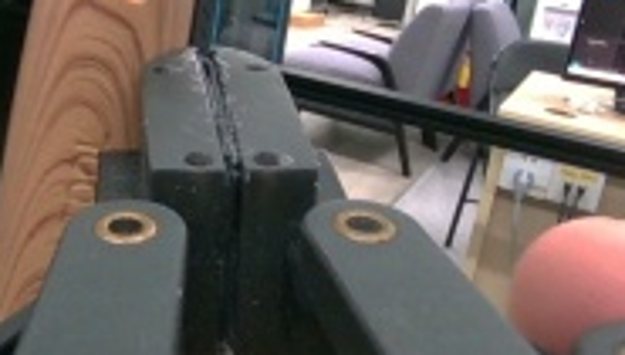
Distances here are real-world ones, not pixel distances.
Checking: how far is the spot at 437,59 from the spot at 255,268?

Approximately 126.9 in.

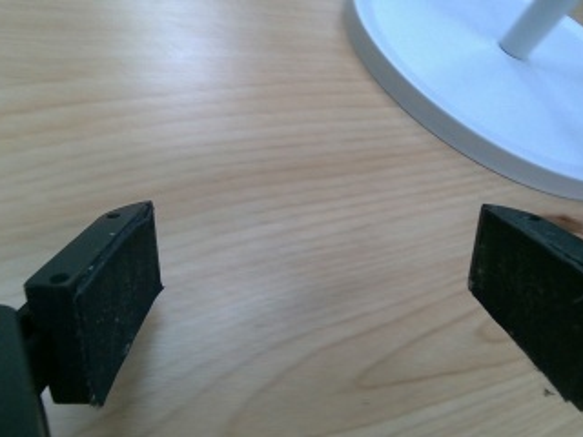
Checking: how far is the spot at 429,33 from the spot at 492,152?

Approximately 3.4 in.

